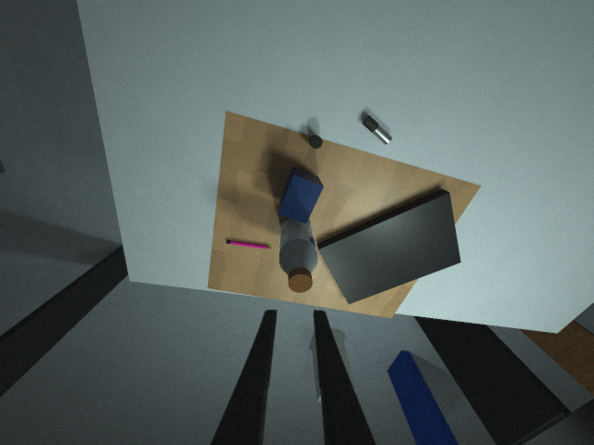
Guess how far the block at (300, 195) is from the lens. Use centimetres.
about 29.4 centimetres
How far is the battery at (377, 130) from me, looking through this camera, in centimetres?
about 30.2 centimetres
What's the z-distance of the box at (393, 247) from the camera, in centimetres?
about 38.9 centimetres
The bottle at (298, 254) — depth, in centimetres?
about 27.0 centimetres
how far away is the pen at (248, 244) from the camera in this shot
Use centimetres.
about 39.0 centimetres
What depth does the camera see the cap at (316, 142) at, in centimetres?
about 29.7 centimetres
